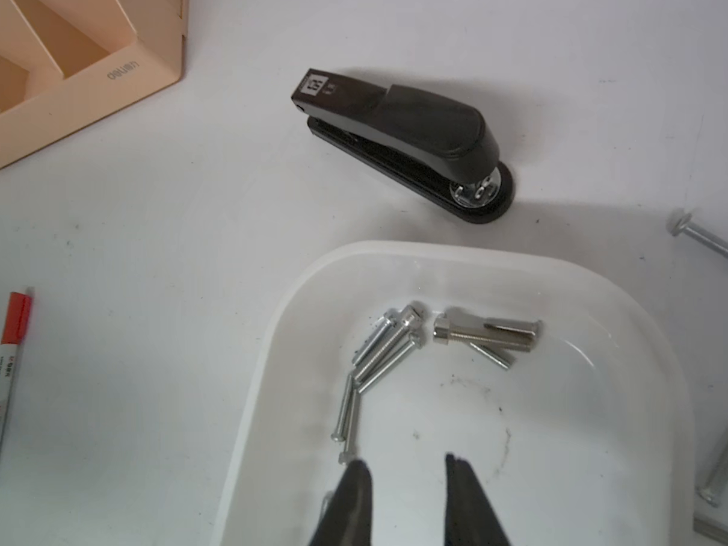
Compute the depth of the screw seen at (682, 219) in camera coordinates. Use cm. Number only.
19.5

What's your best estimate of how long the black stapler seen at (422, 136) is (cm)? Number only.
14.4

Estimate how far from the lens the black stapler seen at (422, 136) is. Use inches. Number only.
7.5

